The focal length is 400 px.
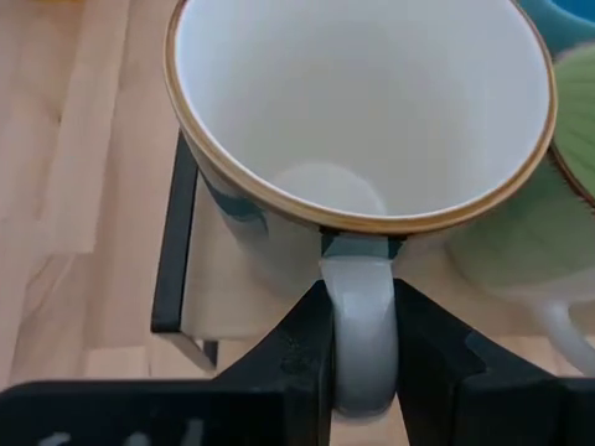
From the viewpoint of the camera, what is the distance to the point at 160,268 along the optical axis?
16.8 centimetres

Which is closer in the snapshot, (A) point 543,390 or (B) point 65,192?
(A) point 543,390

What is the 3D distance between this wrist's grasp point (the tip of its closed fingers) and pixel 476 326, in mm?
127

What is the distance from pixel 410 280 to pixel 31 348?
0.29 m

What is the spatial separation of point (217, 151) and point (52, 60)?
0.45 m

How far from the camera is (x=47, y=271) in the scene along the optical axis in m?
0.34

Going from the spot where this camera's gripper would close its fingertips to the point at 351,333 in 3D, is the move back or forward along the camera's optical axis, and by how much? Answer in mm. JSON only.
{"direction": "back", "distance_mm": 25}

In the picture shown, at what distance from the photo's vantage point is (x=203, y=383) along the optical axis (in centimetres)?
3.5

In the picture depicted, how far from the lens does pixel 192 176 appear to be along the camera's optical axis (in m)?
0.19

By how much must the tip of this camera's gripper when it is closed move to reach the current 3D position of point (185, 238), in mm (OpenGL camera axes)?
(-66, 12, -66)

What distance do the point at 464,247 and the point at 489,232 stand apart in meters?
0.03

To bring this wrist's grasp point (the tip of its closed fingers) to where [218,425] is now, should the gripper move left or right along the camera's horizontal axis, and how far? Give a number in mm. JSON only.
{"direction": "left", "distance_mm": 25}

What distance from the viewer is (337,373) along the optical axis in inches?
3.27

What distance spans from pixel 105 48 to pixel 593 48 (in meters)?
0.46

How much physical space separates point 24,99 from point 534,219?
1.514 feet

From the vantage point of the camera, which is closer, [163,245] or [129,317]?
[163,245]

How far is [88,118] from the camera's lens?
1.337ft

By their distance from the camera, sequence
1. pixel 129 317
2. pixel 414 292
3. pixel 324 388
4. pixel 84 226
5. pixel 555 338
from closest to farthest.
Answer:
pixel 324 388, pixel 414 292, pixel 555 338, pixel 129 317, pixel 84 226

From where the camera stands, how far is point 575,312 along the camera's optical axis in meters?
0.21

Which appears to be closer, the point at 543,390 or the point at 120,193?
the point at 543,390

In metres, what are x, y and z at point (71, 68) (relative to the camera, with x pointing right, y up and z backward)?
(-0.233, 0.160, -0.431)

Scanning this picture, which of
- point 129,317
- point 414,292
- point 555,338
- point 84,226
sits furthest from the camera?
point 84,226

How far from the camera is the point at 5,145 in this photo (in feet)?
1.27

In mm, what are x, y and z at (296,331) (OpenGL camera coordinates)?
(0, -20, -73)

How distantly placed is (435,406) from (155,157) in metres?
0.38

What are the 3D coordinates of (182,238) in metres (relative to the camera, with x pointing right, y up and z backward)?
(-0.048, -0.007, -0.174)

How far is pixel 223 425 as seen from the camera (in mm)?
36
